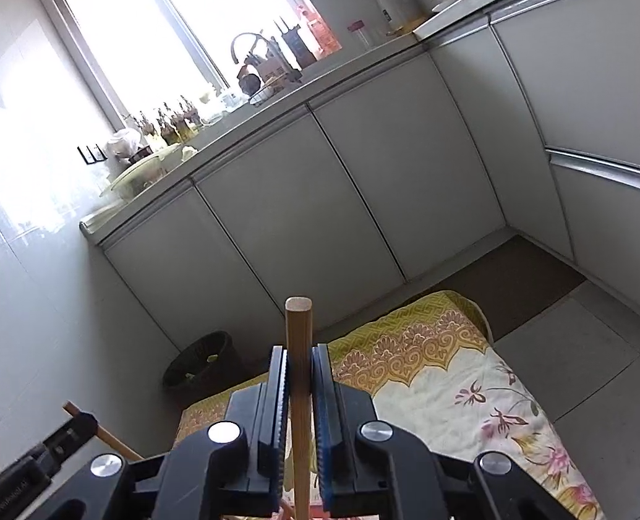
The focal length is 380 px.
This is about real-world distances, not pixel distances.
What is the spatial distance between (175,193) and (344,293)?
0.620 meters

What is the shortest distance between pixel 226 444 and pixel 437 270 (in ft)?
4.091

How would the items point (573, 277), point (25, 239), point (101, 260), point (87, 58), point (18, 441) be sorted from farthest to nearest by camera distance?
1. point (87, 58)
2. point (101, 260)
3. point (573, 277)
4. point (25, 239)
5. point (18, 441)

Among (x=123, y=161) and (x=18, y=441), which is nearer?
(x=18, y=441)

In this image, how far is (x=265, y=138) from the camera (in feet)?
3.445

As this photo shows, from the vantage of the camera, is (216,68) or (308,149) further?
(216,68)

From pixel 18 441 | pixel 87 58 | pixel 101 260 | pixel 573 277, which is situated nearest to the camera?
pixel 18 441

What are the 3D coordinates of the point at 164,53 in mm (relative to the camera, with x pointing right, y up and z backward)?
(-735, 998, -1527)

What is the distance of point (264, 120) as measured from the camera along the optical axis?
3.388 ft

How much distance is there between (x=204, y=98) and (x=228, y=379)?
1.233 meters

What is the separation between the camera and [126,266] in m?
1.152

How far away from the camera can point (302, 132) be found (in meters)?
1.054

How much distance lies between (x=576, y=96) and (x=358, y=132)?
65.0 cm

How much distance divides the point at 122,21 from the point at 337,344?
184.4 centimetres

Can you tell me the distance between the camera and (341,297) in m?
1.243

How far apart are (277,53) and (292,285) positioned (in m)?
0.980

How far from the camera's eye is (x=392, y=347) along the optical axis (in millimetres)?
629

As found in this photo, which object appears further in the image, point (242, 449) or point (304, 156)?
point (304, 156)

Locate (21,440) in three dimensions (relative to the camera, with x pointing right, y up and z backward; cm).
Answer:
(-58.8, -36.0, -52.0)

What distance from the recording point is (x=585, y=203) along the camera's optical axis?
667mm

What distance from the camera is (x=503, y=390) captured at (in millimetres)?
433

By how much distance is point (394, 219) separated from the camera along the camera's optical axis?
1.165 m

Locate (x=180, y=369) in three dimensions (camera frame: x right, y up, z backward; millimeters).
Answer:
(-451, -356, -1144)
